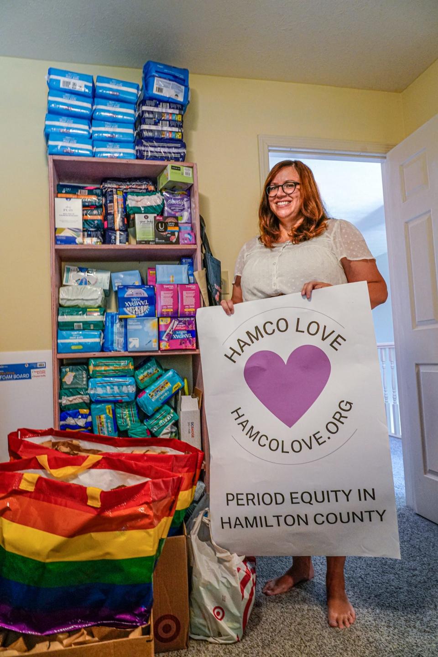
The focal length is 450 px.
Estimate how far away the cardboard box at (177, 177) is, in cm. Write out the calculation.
Endpoints: (157, 177), (193, 177)
Real span ≈ 18.1 cm
Span in the image = 193 − 157 = 36 px
Depth = focal length × real span / span in the image = 450 × 18.1 / 36 = 226.3 cm
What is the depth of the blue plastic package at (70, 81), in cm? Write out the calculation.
Endpoints: (46, 78), (94, 87)
Real span ≈ 23.9 cm
Span in the image = √((94 − 46)² + (87 − 78)²) = 49 px
Depth = focal length × real span / span in the image = 450 × 23.9 / 49 = 219.5 cm
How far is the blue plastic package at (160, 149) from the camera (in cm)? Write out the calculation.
Endpoints: (135, 149), (186, 152)
Real span ≈ 26.2 cm
Span in the image = √((186 − 135)² + (152 − 149)²) = 51 px
Depth = focal length × real span / span in the image = 450 × 26.2 / 51 = 231.2 cm
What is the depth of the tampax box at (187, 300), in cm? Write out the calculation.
Endpoints: (189, 284), (189, 317)
Real span ≈ 16.5 cm
Span in the image = 317 − 284 = 33 px
Depth = focal length × real span / span in the image = 450 × 16.5 / 33 = 225.0 cm
